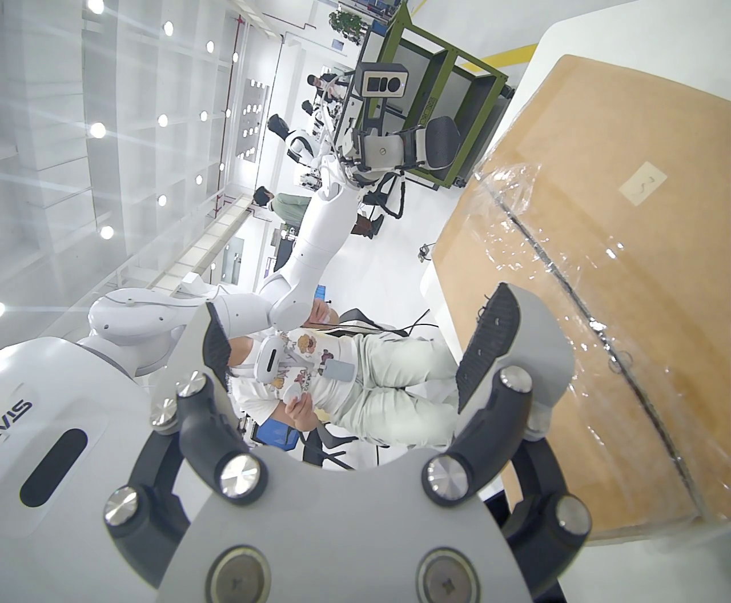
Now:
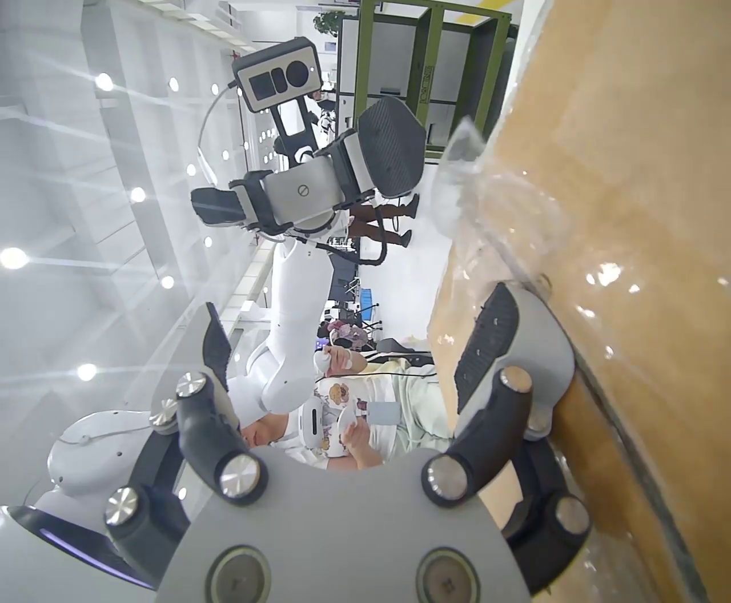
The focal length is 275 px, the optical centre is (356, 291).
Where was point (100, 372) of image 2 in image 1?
[14, 310]
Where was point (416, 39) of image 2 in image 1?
[427, 71]
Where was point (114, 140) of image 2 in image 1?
[89, 67]
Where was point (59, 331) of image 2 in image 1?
out of view
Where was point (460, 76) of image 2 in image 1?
[453, 114]
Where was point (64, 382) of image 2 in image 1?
out of view
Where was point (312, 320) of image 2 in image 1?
[333, 258]
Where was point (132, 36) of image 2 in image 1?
out of view
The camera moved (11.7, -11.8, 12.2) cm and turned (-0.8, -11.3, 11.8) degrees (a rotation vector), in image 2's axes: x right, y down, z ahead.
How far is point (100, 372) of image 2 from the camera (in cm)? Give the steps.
Same point in image 1: (14, 310)
Lens distortion: too large to triangulate
Depth ≈ 354.3 cm
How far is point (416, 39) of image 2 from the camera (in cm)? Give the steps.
Same point in image 1: (427, 71)
Lens distortion: too large to triangulate
Depth ≈ 126.6 cm
